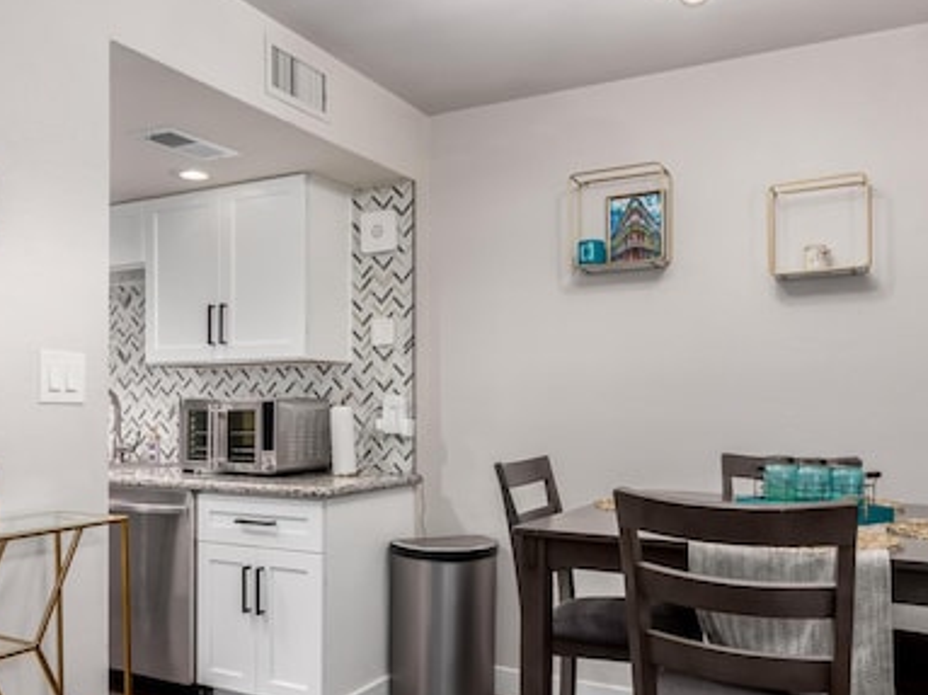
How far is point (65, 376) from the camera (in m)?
2.094
